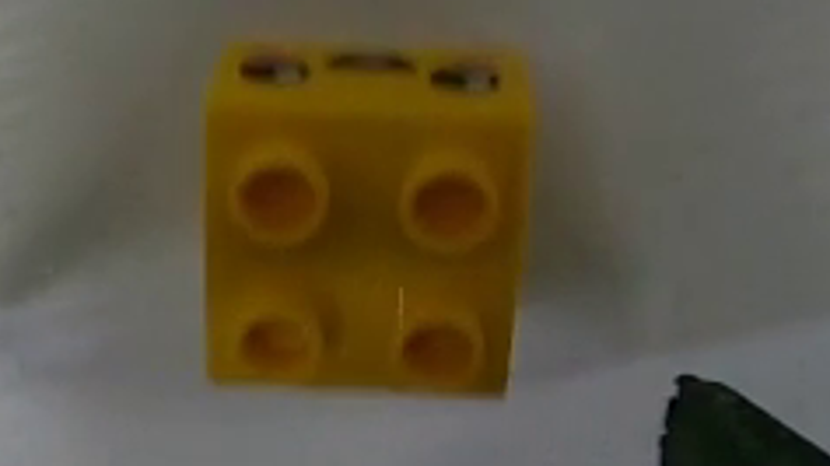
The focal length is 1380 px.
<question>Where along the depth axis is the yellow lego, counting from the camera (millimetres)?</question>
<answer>131 mm</answer>
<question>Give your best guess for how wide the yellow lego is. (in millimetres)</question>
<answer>31 mm</answer>
